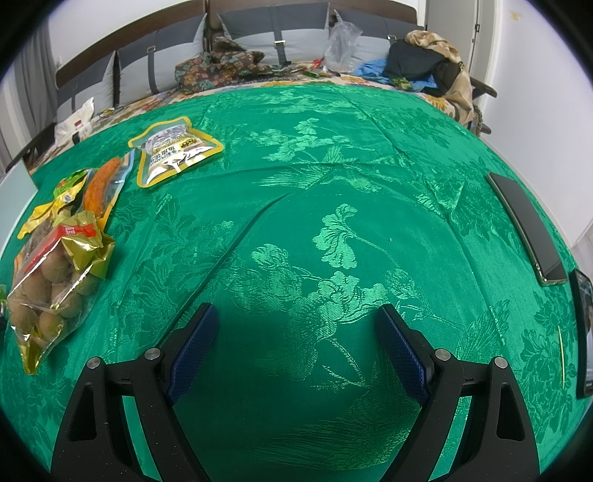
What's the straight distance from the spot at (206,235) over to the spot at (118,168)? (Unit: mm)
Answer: 185
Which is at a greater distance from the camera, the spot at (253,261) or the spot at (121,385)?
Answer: spot at (253,261)
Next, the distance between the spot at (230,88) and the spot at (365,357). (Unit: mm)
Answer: 919
